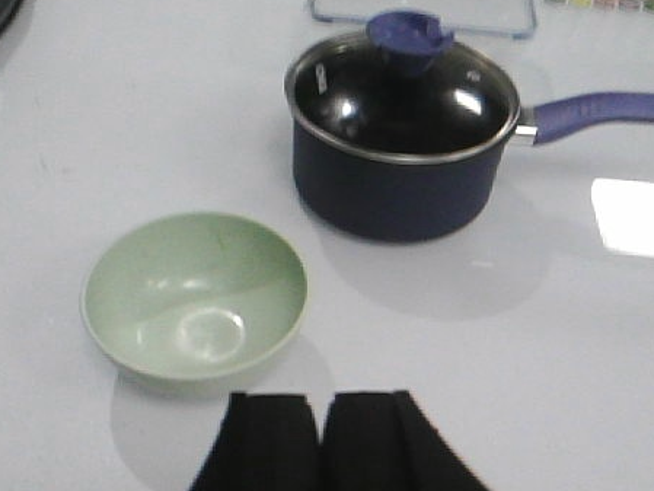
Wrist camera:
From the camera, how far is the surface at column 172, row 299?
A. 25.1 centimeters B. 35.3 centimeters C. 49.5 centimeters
C

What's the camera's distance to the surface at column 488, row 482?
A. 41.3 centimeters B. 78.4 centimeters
A

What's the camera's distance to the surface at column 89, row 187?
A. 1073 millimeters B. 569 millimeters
B

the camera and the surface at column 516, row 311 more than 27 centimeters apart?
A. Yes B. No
A

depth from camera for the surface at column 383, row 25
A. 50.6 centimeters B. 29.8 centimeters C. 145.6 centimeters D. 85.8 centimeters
A

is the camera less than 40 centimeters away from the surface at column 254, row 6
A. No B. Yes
A

